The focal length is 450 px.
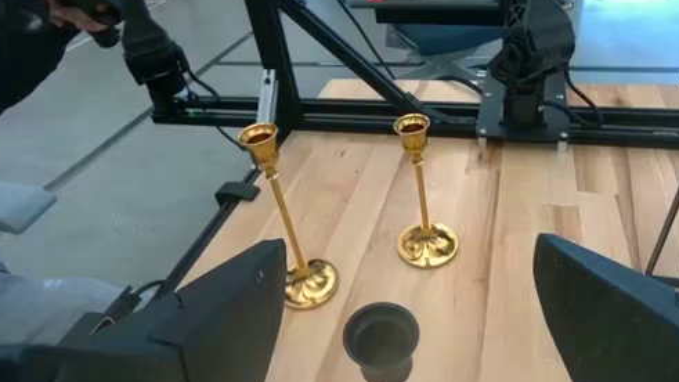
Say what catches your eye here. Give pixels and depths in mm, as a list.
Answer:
- lone black cup (382, 335): 200 mm

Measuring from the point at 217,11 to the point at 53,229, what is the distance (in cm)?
299.6

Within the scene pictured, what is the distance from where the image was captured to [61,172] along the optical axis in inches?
97.84

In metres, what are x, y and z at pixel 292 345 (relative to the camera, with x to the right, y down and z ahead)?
(-0.043, 0.147, 0.435)

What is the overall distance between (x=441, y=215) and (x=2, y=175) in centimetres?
282.5

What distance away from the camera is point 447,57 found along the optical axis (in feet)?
7.006

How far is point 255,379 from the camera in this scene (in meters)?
0.086

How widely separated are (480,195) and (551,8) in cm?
23.7

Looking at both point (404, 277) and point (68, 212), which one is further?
point (68, 212)

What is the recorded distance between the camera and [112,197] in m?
2.217

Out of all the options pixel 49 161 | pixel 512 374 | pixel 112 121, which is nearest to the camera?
pixel 512 374

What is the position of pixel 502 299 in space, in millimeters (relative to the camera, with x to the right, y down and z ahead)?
(161, 106, 430)

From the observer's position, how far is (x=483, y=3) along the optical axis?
91.7 centimetres

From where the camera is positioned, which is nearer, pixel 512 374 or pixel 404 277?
pixel 512 374

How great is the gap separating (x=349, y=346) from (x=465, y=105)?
1.843 ft

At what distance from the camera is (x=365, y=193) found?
1.937 feet

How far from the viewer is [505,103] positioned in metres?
0.611

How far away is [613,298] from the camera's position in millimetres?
75
